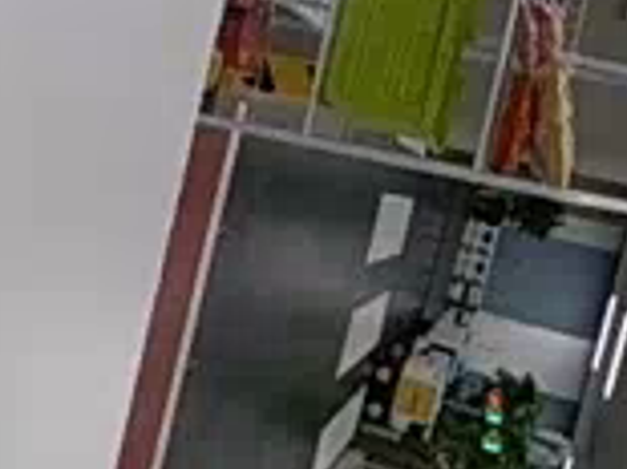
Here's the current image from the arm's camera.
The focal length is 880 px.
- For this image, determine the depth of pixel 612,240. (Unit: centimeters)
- 1060.5cm
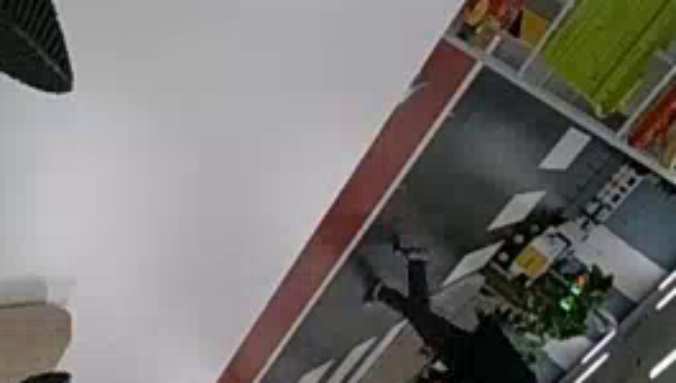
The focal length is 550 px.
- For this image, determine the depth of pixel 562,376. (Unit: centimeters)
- 917.5cm
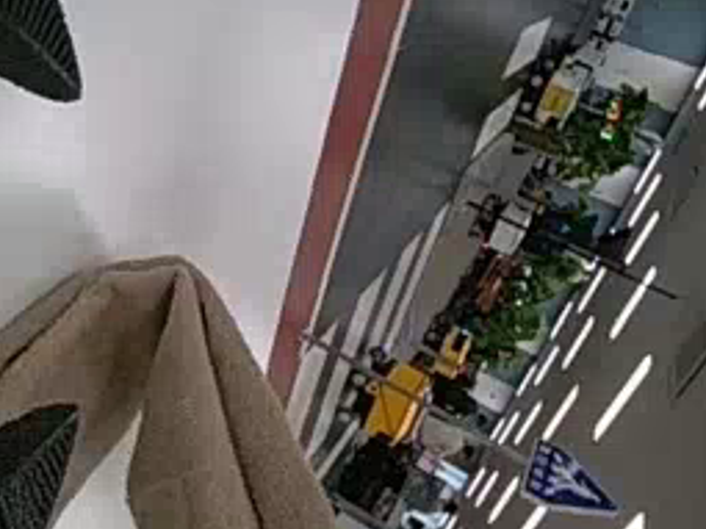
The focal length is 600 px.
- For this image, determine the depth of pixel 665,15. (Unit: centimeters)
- 908.3cm
